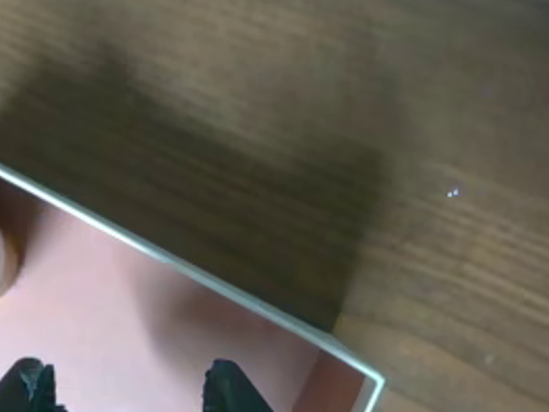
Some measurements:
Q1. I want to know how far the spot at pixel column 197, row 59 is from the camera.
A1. 31.1 centimetres.

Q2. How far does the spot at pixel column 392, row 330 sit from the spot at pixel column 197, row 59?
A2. 14.8 centimetres.

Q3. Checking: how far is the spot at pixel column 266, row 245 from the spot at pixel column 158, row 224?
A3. 4.9 centimetres.

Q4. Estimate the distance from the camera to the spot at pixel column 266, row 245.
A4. 30.9 centimetres.

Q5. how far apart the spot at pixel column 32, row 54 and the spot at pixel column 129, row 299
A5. 12.5 centimetres.

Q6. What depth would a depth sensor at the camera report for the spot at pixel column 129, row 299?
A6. 30.0 centimetres.

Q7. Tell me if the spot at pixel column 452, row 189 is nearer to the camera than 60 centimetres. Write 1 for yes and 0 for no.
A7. 1

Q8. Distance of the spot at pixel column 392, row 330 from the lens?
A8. 31.2 centimetres.

